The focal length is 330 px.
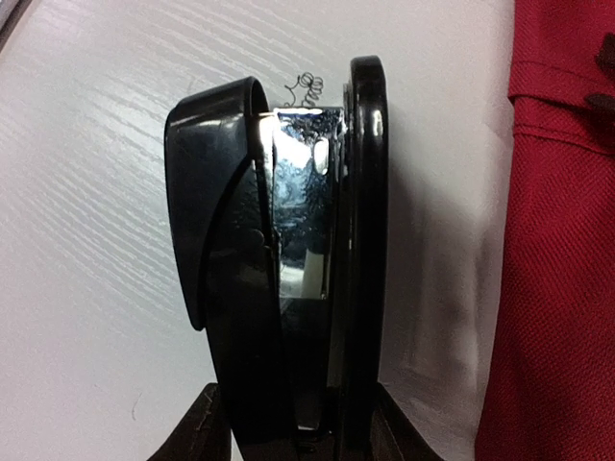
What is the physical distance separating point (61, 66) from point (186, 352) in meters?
0.124

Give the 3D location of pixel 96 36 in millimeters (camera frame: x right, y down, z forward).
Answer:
(-80, -76, 97)

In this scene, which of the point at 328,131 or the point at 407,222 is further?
the point at 407,222

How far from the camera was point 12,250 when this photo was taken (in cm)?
10.4

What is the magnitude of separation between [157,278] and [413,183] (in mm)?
93

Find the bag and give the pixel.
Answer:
(567, 240)

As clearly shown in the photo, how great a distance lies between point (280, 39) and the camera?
0.100 m

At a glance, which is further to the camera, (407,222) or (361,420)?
(407,222)

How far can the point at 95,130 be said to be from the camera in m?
0.101

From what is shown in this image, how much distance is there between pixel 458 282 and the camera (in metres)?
0.109

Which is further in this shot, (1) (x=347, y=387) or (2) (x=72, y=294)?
(2) (x=72, y=294)

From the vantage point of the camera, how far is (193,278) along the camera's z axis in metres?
0.068

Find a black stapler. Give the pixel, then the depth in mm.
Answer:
(288, 240), 67 mm

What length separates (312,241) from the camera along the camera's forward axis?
0.067 metres

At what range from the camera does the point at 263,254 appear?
0.218 feet

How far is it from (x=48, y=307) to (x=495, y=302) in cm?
17.9

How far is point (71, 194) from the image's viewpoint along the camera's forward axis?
0.103m

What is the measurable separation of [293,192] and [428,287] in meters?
0.069

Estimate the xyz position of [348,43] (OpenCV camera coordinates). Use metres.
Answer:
(0.016, -0.064, 0.100)
